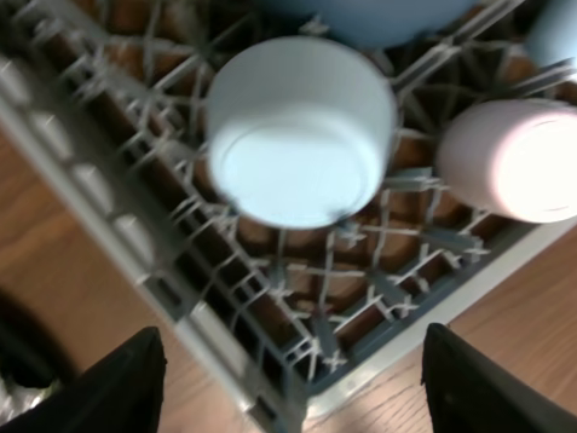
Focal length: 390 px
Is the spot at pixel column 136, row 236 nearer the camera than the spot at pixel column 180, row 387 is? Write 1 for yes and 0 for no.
1
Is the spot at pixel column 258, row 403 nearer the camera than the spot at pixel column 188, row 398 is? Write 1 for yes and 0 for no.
1
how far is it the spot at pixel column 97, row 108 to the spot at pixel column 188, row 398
about 9.6 inches
